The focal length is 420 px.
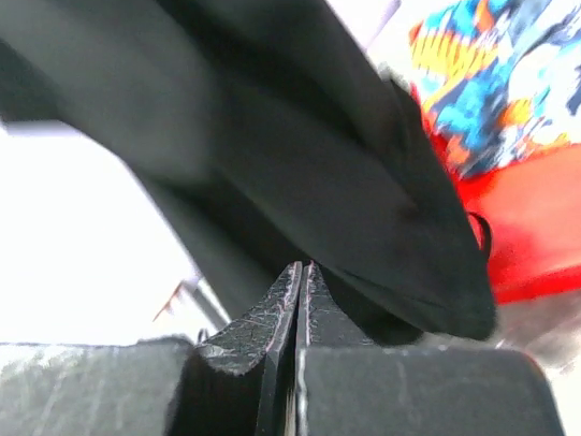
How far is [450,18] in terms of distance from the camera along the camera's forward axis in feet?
1.77

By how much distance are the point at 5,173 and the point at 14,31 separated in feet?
1.59

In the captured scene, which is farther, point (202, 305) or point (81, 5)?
point (202, 305)

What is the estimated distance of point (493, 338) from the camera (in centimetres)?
38.1

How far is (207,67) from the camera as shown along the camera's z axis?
0.21 meters

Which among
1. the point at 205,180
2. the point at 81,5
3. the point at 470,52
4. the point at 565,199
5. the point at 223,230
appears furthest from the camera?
the point at 470,52

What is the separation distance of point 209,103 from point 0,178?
52.5 centimetres

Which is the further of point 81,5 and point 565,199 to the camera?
point 565,199

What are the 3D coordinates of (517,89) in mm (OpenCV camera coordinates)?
(267, -151, 479)

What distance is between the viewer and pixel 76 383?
33mm

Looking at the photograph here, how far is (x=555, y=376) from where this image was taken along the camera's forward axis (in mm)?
334

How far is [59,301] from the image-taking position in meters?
0.70

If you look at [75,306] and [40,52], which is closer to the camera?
[40,52]

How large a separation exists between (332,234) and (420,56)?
40.0 cm

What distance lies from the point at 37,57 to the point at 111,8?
41mm

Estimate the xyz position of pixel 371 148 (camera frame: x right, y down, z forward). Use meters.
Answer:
(0.048, -0.041, 0.249)

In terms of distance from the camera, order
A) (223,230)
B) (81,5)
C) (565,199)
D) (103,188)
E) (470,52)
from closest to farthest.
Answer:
(81,5) → (223,230) → (565,199) → (470,52) → (103,188)

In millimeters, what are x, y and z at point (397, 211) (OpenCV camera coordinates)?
(66, -4, 256)

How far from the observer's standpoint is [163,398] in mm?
32

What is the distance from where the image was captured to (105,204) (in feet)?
2.25

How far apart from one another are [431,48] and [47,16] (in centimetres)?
47.2

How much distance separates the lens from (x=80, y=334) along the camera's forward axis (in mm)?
732

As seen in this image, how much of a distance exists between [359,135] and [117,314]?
25.67 inches
